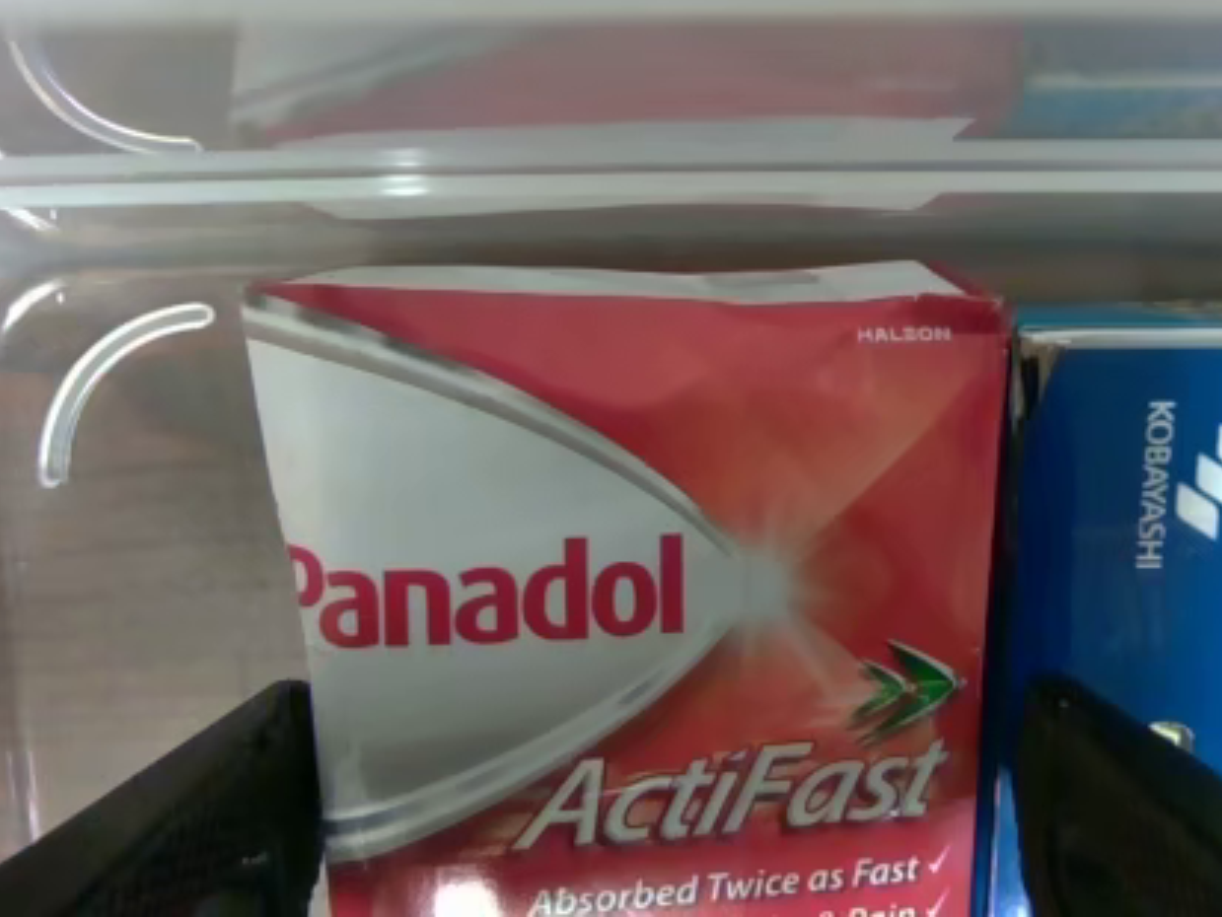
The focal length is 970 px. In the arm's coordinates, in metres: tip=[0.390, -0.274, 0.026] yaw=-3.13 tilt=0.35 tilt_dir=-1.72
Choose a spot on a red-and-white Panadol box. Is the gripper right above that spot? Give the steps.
Red-and-white Panadol box: at (634, 474)
Spot straight below the gripper: (642, 724)
Error right in the image ≈ -0.002 m
Error up in the image ≈ 0.027 m
Image right, in the arm's axes = (cos(yaw), sin(yaw)) = (cos(-3.13), sin(-3.13)) = (-1.000, -0.012)
Image up, in the arm's axes = (-sin(yaw), cos(yaw)) = (0.012, -1.000)
Move = error right * image right + error up * image up = -0.002 * (-1.000, -0.012) + 0.027 * (0.012, -1.000) = (0.002, -0.027) m
Target = tip + move = (0.390, -0.274) + (0.002, -0.027) = (0.392, -0.301) m
Distance to move = sqrt(0.002^2 + (-0.027)^2) = 0.027 m
Lined up (within 0.02 m)? 0.027 >= 0.02, so no
